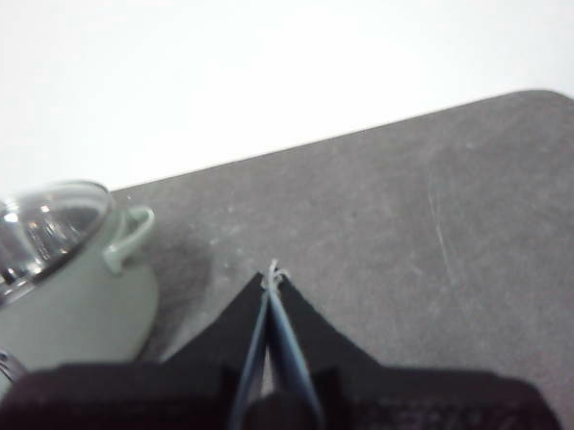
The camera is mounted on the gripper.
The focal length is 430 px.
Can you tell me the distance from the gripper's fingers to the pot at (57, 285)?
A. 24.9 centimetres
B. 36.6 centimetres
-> A. 24.9 centimetres
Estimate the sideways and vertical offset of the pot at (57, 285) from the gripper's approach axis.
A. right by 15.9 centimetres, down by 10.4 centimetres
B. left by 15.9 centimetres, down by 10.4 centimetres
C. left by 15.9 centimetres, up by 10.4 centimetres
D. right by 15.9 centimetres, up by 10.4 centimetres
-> B. left by 15.9 centimetres, down by 10.4 centimetres
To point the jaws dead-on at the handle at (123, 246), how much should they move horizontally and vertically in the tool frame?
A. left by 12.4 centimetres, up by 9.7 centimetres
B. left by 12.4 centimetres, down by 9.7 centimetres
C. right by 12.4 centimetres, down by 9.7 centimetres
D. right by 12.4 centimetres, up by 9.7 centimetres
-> B. left by 12.4 centimetres, down by 9.7 centimetres
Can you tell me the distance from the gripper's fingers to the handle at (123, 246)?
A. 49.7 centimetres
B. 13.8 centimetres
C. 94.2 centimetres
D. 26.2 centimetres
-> D. 26.2 centimetres
